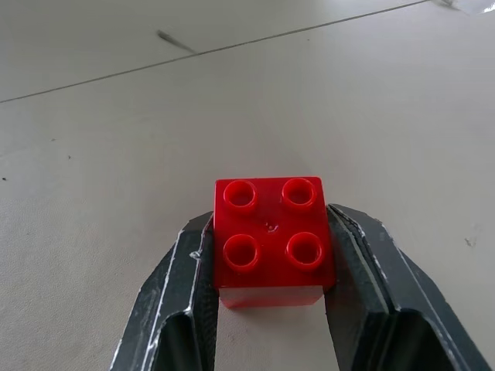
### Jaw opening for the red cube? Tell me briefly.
My estimate is 3.0 cm.

